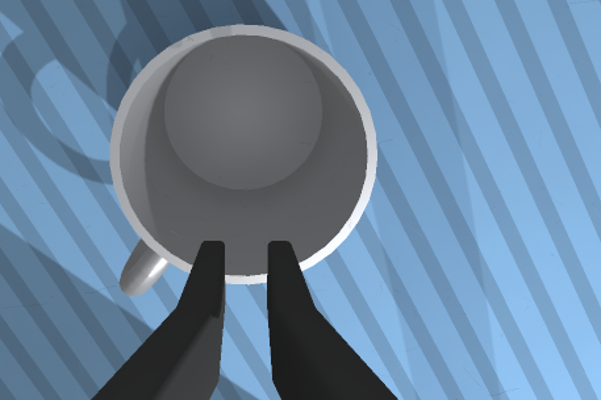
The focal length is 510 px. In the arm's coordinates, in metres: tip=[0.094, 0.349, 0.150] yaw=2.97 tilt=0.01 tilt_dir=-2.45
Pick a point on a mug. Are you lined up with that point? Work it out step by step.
Mug: pixel (240, 153)
Spot straight below the gripper: (244, 136)
Error right in the picture ≈ -0.002 m
Error up in the picture ≈ -0.008 m
Picture right, in the arm's axes = (cos(yaw), sin(yaw)) = (cos(2.97), sin(2.97)) = (-0.985, 0.171)
Picture up, in the arm's axes = (-sin(yaw), cos(yaw)) = (-0.171, -0.985)
Move = error right * picture right + error up * picture up = -0.002 * (-0.985, 0.171) + (-0.008) * (-0.171, -0.985) = (0.003, 0.008) m
New position = tip + move = (0.094, 0.349) + (0.003, 0.008) = (0.097, 0.357) m
Length of the move = sqrt(0.003^2 + 0.008^2) = 0.009 m
Lined up (within 0.02 m)? 0.009 < 0.02, so yes
